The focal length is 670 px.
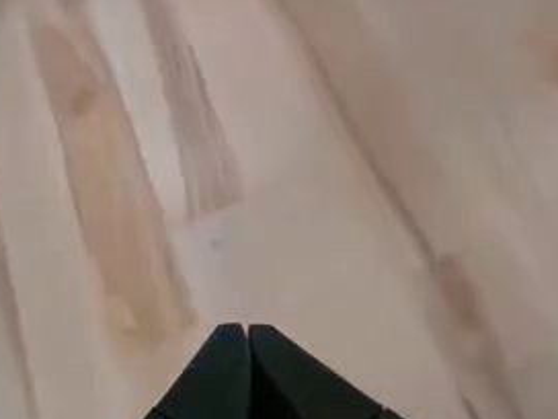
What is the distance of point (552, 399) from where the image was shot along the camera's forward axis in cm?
25.4

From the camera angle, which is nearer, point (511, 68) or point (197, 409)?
point (197, 409)

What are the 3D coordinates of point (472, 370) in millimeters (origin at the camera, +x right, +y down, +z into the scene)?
(73, 62, 264)

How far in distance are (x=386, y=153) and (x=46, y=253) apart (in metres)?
0.174

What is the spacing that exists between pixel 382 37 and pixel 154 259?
0.501 ft

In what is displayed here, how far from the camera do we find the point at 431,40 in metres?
0.328

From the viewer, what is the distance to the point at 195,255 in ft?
1.018

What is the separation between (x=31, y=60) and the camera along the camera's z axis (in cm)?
38.8

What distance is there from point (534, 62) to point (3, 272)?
0.272 metres

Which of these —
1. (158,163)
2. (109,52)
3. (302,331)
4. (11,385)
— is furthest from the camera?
(109,52)

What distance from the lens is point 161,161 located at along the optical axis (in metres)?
0.336

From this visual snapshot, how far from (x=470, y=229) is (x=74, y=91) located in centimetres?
22.3

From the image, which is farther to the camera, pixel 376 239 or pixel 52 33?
pixel 52 33

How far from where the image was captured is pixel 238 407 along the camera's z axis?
75 mm

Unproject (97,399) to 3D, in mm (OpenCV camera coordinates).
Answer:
(-83, 86, 293)

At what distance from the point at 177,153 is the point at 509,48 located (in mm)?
160

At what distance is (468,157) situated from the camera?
299 millimetres

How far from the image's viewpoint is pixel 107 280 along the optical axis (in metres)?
0.316

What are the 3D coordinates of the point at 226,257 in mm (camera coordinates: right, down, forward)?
(-25, 22, 306)

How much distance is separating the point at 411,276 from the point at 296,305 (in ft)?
0.161

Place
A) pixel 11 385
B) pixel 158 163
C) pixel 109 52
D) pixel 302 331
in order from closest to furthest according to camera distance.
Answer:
pixel 302 331 → pixel 11 385 → pixel 158 163 → pixel 109 52

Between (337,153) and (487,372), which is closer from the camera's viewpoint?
(487,372)

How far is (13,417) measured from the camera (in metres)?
0.298
